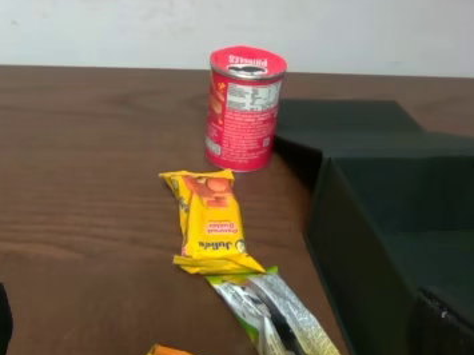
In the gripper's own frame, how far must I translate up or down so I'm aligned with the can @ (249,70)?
down by 31 mm
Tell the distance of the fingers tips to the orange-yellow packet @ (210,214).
228 mm
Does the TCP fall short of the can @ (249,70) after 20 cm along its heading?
yes
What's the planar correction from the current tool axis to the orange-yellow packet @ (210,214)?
right by 3 mm; down by 111 mm
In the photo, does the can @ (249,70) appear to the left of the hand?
no
